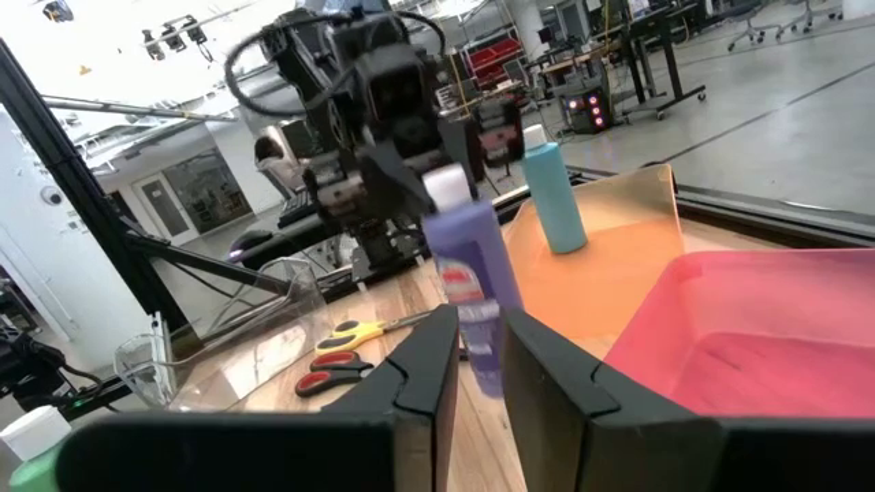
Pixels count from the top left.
Operator: Using screen coordinates where y increases downward, is the dy needed to move a cursor from the white cap @ (x=37, y=431) to the blue-purple bottle @ (x=462, y=233) negative or positive?
Robot: Negative
Operator: If the arms must not cross, with one working from the image's left and the other from its right, which object goes to the left arm, the blue-purple bottle @ (x=462, y=233) or the white cap @ (x=37, y=431)?
Robot: The white cap
Operator: Suppose the blue-purple bottle @ (x=462, y=233) got nudged directly toward the white cap @ (x=37, y=431). Would it move to the right or left in the image?
Robot: Left
